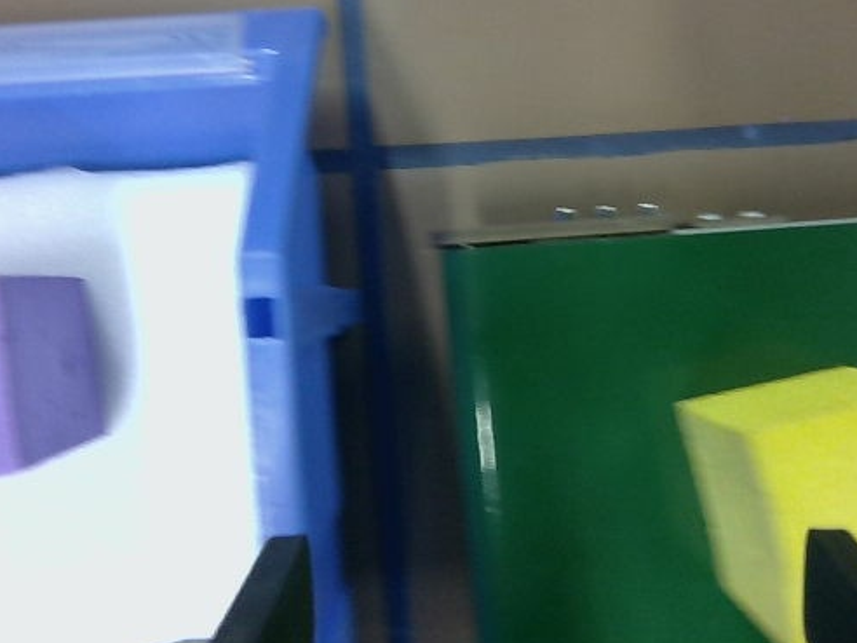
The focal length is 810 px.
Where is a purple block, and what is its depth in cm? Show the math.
Position in the image: (14, 382)
Opposite edges: (15, 277), (15, 469)
Apparent size = 469 - 277 = 192 px
True size ≈ 6.0 cm
Depth = focal length · true size / apparent size = 810 · 6.0 / 192 = 25.3 cm
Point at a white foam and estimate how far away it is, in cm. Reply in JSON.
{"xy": [87, 558], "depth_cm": 30.0}
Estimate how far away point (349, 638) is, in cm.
30.8
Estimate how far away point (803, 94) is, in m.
0.342
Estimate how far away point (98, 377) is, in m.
0.301
